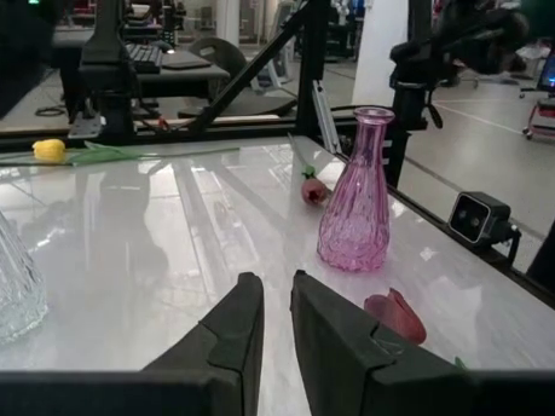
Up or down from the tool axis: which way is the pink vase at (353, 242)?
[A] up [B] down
B

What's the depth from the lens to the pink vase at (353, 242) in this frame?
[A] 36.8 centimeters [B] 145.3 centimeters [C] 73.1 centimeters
A

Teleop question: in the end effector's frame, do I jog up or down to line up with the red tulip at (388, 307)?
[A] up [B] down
B

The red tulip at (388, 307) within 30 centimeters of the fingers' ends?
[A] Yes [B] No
A

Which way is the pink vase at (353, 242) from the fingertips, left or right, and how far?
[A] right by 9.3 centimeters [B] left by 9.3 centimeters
A

